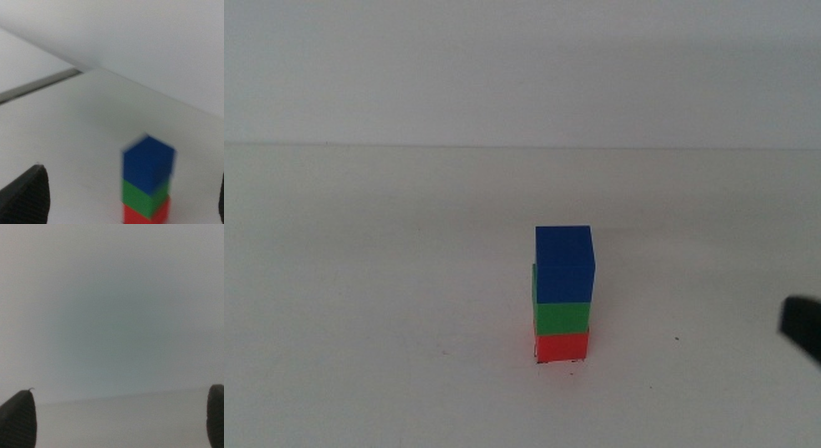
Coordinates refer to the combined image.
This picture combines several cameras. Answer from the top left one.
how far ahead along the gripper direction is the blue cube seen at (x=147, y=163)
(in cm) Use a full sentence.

The approach depth from the fingertips to the blue cube seen at (x=147, y=163) is about 18.8 cm.

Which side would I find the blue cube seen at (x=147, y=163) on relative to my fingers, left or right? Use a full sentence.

The lateral correction needed for the blue cube seen at (x=147, y=163) is to the right.

